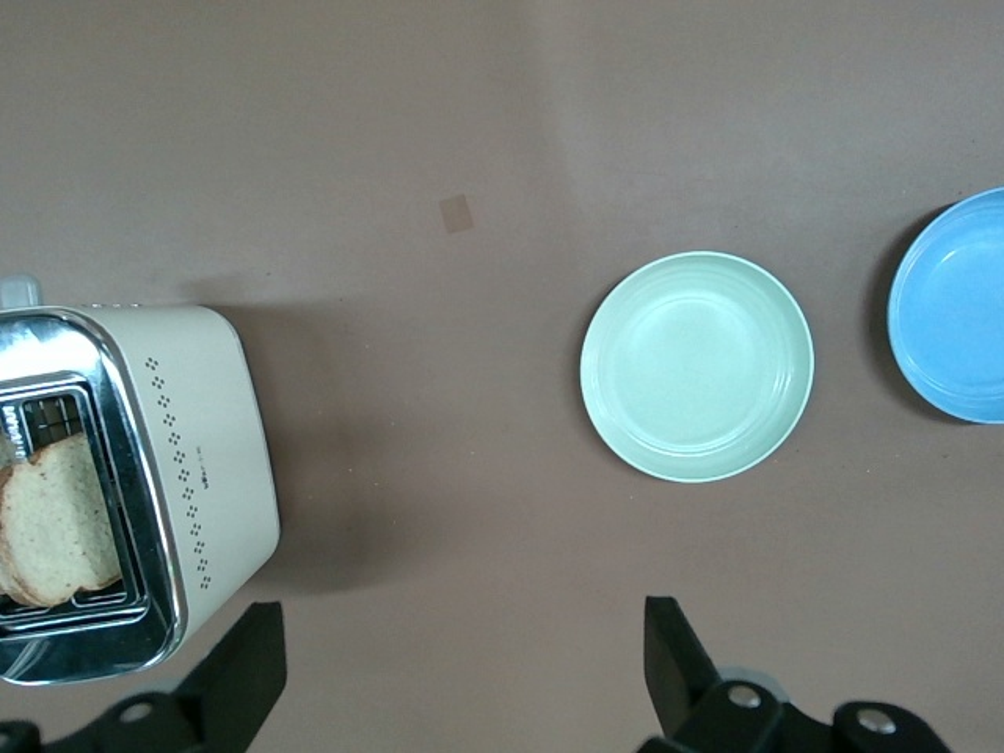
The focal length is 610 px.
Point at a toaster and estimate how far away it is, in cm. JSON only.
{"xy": [206, 455], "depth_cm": 44.7}
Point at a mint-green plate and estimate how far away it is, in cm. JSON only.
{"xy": [698, 366], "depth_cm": 53.6}
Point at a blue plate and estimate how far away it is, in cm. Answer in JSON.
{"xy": [957, 306], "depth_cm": 52.1}
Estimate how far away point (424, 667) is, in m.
0.594
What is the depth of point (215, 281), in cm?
54.5
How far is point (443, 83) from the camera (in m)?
0.516
